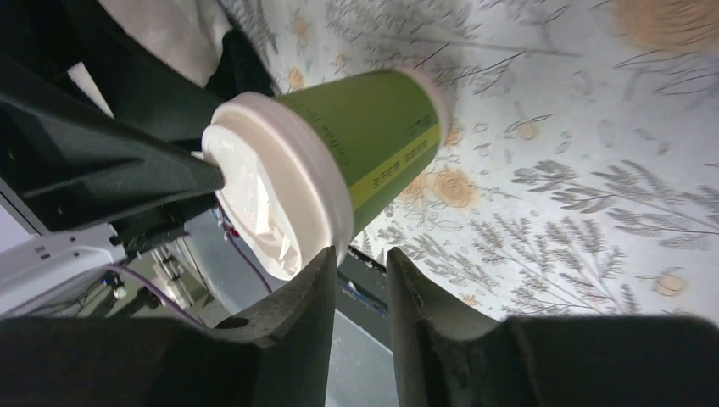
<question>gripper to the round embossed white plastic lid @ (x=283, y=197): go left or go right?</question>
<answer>left</answer>
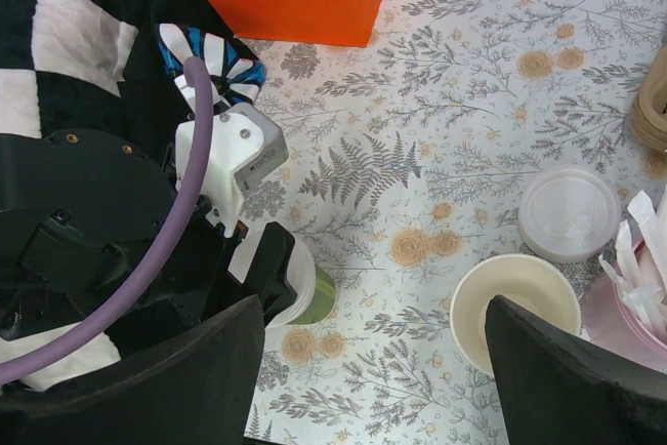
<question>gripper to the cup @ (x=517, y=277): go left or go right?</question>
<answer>right</answer>
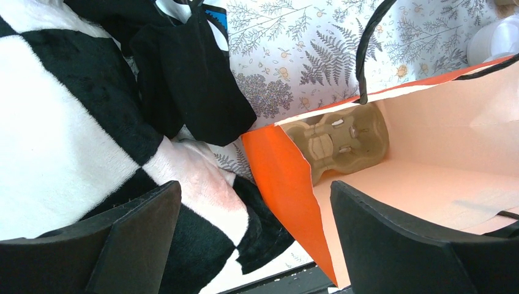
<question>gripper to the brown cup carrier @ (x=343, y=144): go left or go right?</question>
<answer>right</answer>
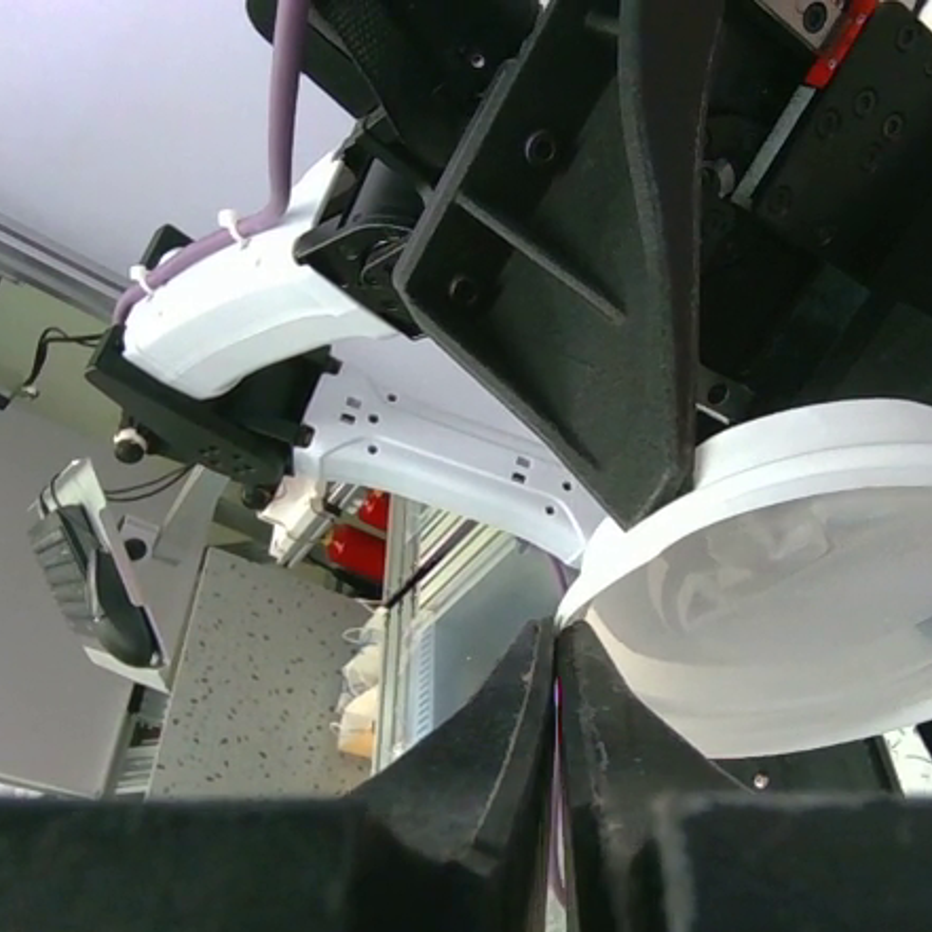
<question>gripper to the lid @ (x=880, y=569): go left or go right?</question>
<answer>right</answer>
